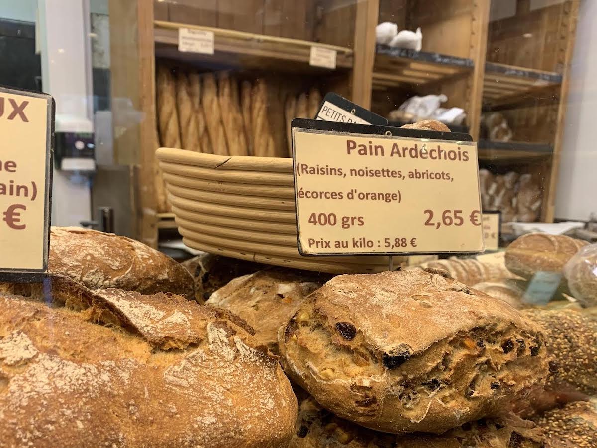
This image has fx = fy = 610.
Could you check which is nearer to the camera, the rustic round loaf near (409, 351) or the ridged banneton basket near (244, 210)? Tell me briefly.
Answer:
The rustic round loaf, it seems.
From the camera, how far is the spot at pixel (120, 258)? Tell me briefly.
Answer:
The spot at pixel (120, 258) sits about 47.2 cm away.
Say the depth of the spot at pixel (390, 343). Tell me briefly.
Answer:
35.6 cm or so.
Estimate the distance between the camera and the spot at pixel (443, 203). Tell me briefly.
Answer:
Depth: 44.9 cm.
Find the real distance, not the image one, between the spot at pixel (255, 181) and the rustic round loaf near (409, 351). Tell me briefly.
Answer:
Looks like 17.1 cm.
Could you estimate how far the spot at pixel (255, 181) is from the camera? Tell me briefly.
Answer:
44.7 cm.
